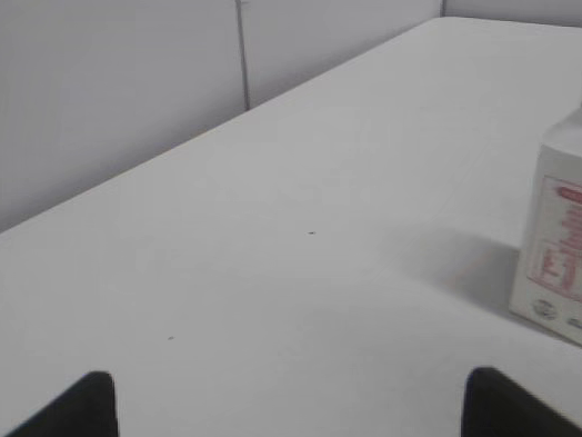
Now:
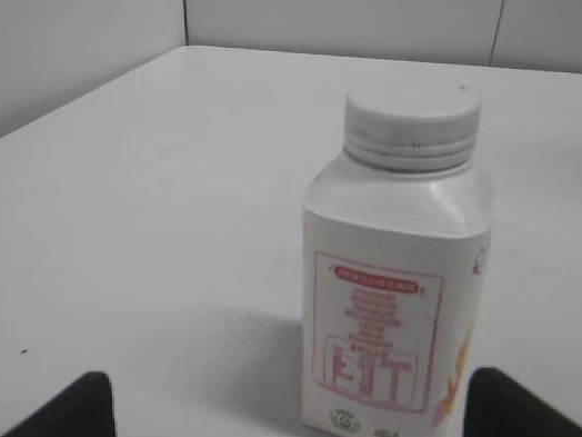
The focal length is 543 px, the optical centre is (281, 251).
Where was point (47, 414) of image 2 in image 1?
on the gripper
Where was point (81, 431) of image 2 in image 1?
on the gripper
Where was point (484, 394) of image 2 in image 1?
on the gripper
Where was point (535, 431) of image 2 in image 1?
on the gripper
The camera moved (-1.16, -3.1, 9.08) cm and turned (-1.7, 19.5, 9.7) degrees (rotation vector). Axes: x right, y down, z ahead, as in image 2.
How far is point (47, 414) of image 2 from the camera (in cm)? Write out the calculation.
In image 1: it moves with the camera, so can't triangulate
Depth by eye ≈ 9.7 cm
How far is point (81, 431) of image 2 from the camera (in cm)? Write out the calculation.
In image 1: it moves with the camera, so can't triangulate
Depth by eye ≈ 10.0 cm
